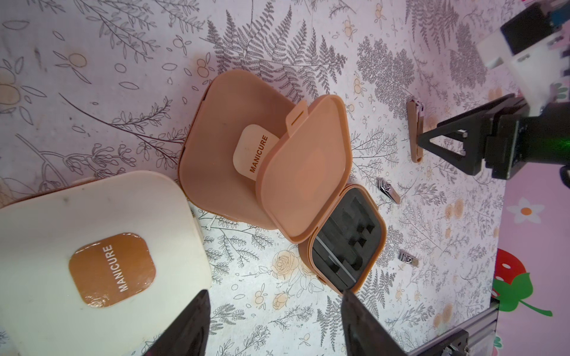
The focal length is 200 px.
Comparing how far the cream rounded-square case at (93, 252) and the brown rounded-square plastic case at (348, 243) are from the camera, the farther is the brown rounded-square plastic case.
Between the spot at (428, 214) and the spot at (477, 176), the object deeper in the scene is the spot at (477, 176).
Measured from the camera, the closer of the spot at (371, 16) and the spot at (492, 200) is the spot at (371, 16).
